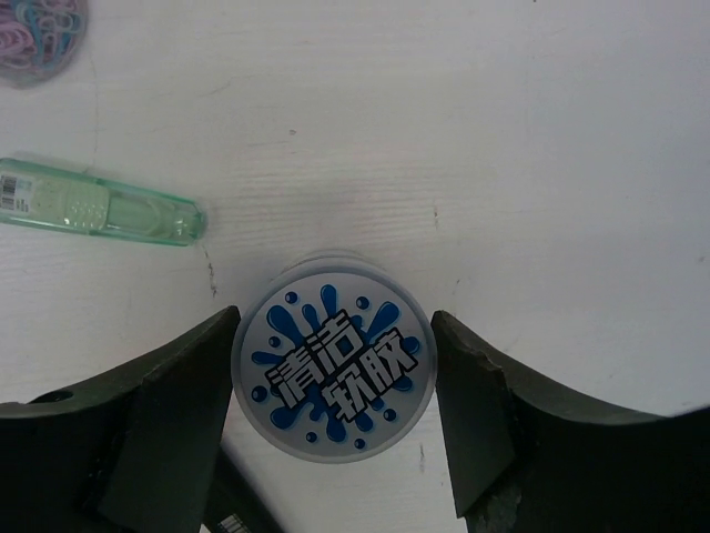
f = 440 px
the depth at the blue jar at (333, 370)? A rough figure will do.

134 mm

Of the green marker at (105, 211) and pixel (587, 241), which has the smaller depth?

The green marker at (105, 211)

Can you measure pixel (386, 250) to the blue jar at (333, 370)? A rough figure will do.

80 mm

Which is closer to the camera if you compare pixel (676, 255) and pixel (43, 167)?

Pixel (43, 167)

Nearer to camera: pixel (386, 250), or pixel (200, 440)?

Pixel (200, 440)

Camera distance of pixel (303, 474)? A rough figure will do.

210 mm

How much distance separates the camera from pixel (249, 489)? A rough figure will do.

201 mm

